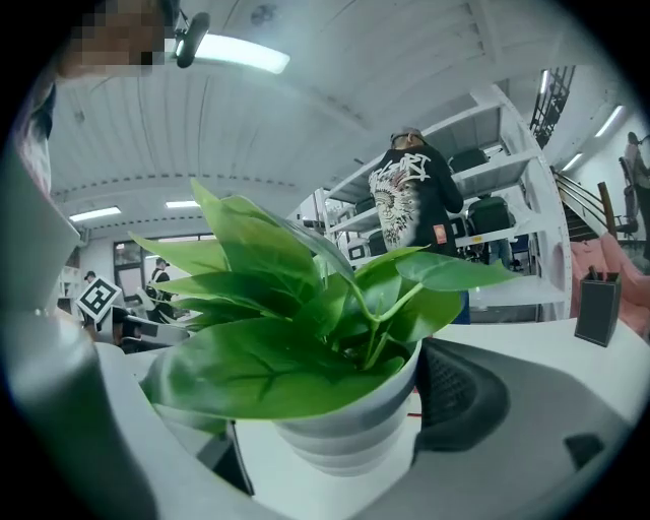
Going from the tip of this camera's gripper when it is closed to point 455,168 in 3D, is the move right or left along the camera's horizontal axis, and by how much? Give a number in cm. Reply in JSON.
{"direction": "right", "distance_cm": 91.8}

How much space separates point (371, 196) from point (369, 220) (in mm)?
254

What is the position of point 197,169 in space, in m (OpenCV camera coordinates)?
(-2.110, -1.474, 1.777)

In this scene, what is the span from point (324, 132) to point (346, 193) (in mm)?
1057

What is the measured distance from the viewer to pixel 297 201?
11.820 feet

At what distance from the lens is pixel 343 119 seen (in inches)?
57.83

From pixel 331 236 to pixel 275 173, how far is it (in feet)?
6.062

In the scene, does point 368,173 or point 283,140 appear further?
point 283,140

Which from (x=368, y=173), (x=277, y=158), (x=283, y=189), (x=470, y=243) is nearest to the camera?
(x=470, y=243)

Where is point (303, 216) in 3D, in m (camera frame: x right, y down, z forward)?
(-1.003, -1.687, 5.660)

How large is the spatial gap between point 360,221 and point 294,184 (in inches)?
86.91

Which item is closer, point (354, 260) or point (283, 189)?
point (354, 260)

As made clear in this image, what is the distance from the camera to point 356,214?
5.211 feet

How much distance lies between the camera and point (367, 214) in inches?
53.30

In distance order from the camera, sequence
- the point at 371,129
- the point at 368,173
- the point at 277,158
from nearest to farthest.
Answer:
the point at 368,173, the point at 371,129, the point at 277,158

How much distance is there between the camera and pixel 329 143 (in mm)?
2047

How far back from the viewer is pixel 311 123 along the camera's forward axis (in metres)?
1.619

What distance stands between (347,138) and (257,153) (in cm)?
140.6

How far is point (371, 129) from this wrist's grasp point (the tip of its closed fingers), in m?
2.616

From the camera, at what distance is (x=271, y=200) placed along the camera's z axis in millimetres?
3308

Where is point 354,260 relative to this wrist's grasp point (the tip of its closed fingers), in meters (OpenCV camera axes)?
(0.274, -0.060, 1.491)

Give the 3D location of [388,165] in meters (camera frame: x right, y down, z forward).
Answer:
(0.276, -0.451, 0.625)

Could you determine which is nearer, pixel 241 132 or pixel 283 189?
pixel 241 132

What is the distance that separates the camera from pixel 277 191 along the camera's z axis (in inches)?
117.72

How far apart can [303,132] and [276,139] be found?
387mm

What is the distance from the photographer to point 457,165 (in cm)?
80.2
